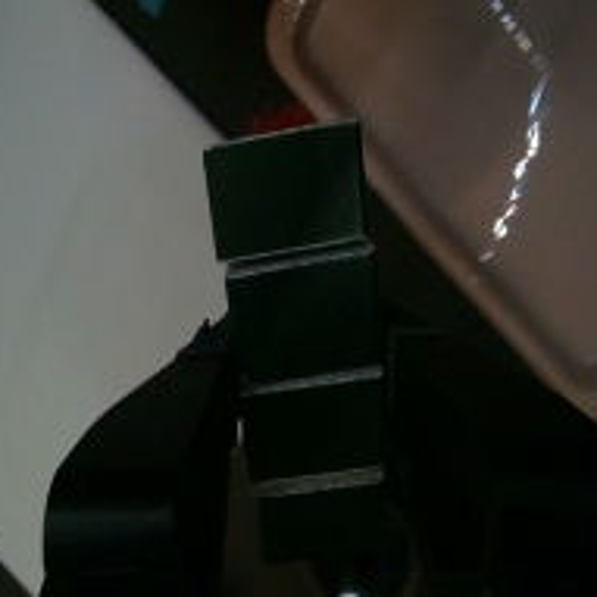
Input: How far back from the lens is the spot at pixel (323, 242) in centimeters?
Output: About 10.6 centimeters from the camera.
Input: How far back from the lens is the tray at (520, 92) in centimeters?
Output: About 23.1 centimeters from the camera.
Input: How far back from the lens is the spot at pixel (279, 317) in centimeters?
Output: About 10.8 centimeters from the camera.
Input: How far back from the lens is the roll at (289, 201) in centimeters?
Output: About 10.4 centimeters from the camera.
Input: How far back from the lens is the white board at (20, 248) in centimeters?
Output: About 29.7 centimeters from the camera.
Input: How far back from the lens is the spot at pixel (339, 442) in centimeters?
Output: About 11.2 centimeters from the camera.
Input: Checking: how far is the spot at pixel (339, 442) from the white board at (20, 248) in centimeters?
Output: Roughly 26.4 centimeters in a straight line.
